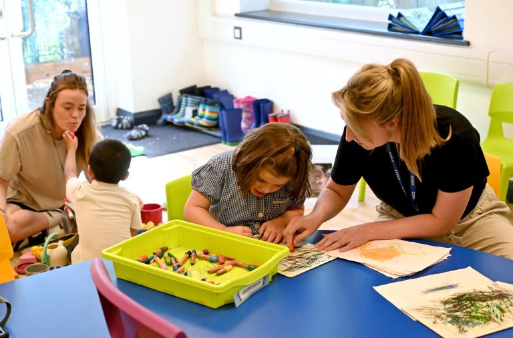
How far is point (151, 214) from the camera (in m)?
3.21
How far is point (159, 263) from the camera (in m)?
1.64
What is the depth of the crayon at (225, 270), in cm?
163.3
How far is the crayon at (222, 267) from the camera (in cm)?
164.9
